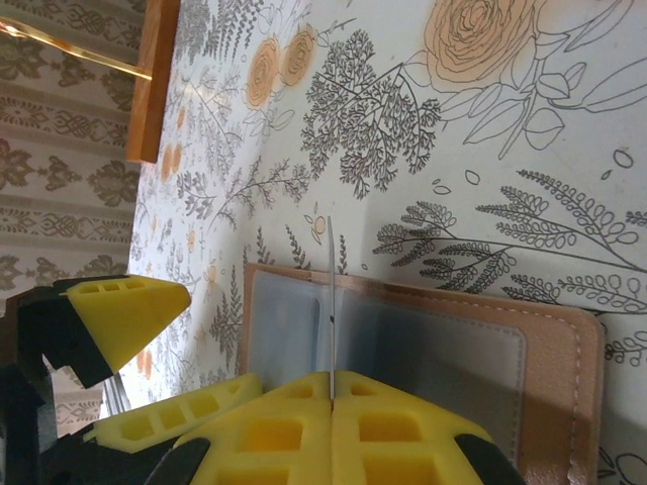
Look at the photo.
Work out which of the surface at (265, 213) and the surface at (166, 380) is closer to the camera.
a. the surface at (265, 213) b. the surface at (166, 380)
a
How far apart are the surface at (265, 213) and the surface at (295, 212) in real space, point to point?
a. 30mm b. 18mm
a
Now determine: the surface at (402, 285) or the surface at (295, 212), which is farther from the camera?
a. the surface at (402, 285) b. the surface at (295, 212)
b
Which is farther away in this picture, the surface at (161, 201) or the surface at (601, 454)?
a. the surface at (161, 201) b. the surface at (601, 454)
a
From this vantage point, how far off is the surface at (491, 187)?
a. 102mm b. 63mm c. 265mm d. 164mm
a
How far does the surface at (601, 454) sit from the surface at (491, 187)?
a. 62mm b. 29mm c. 132mm
a
